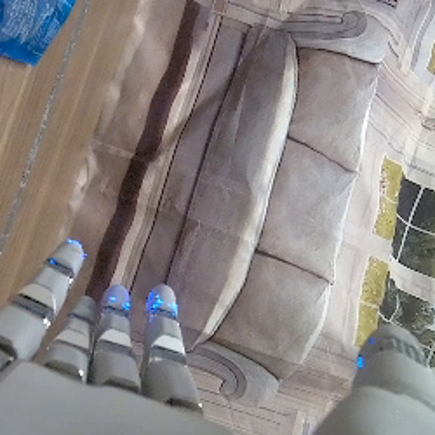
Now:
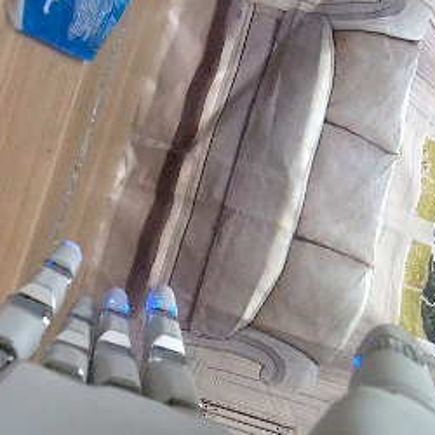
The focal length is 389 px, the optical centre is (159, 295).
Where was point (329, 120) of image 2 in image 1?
[291, 136]
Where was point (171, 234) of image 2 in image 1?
[132, 244]
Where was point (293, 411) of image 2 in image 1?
[252, 425]
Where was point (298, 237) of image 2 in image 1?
[259, 251]
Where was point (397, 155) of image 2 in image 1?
[356, 173]
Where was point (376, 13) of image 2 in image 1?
[338, 33]
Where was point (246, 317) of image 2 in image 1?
[207, 331]
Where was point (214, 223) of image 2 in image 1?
[176, 235]
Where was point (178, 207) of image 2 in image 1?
[140, 218]
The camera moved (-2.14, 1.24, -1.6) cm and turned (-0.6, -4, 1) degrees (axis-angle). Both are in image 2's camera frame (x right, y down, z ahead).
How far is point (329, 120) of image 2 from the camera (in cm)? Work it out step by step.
Same point in image 1: (291, 136)
Lens distortion: small, but non-square pixels can throw off triangulation
Depth by eye ≈ 63.7 cm
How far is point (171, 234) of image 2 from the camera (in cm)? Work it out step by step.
Same point in image 1: (132, 244)
Lens distortion: small
With the camera's turn undone = (132, 244) rotated by (0.6, 4, -1) degrees = (158, 240)
Parallax in x = 158 - 171 = -13 px
Pixels from centre = 158 - 159 = -1 px
Depth = (focal length · move right - pixels from centre · move ahead) / parallax = (389 · (-2.14) - (-1) · (-1.6)) / (-13) = (-832.46 - 1.6) / (-13) = -834.06 / (-13) = 64.2 cm
